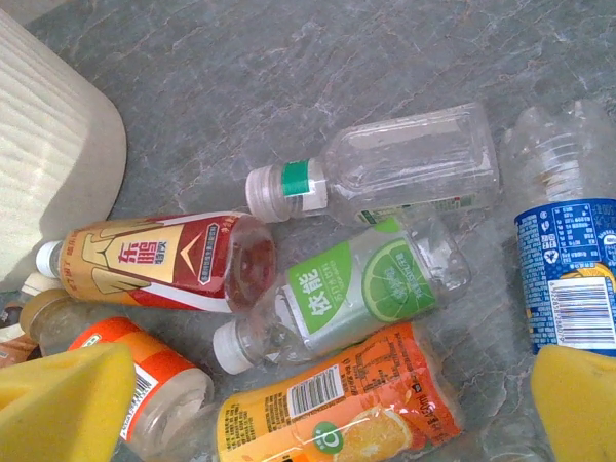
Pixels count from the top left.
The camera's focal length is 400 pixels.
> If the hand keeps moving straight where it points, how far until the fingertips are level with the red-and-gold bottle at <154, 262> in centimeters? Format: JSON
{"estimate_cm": 14.7}
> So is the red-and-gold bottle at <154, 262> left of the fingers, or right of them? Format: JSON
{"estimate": "left"}
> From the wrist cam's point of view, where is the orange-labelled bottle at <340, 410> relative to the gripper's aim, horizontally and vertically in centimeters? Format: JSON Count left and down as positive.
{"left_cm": -0.4, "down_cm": 10.9}
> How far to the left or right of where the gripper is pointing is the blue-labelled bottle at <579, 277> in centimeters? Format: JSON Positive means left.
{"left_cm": -12.0}
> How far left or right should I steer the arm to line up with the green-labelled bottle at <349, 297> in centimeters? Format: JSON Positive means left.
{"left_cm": -0.9}
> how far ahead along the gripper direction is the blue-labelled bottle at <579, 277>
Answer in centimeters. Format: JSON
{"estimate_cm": 9.1}
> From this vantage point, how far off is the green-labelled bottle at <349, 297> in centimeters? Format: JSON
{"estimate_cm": 22.4}
